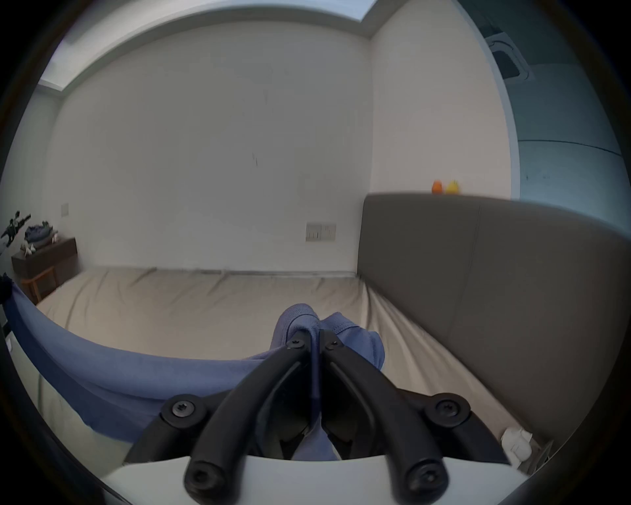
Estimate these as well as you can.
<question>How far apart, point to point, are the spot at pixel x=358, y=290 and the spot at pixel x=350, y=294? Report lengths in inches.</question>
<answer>About 2.6 inches</answer>
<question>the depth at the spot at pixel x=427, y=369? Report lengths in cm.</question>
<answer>About 40.0 centimeters</answer>
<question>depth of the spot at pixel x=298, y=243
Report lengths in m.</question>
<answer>About 1.067 meters</answer>
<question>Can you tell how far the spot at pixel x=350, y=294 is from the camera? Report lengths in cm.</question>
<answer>About 85.8 centimeters</answer>
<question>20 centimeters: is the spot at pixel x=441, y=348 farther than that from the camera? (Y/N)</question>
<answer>Y</answer>
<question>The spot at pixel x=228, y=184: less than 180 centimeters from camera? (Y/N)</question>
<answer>Y</answer>
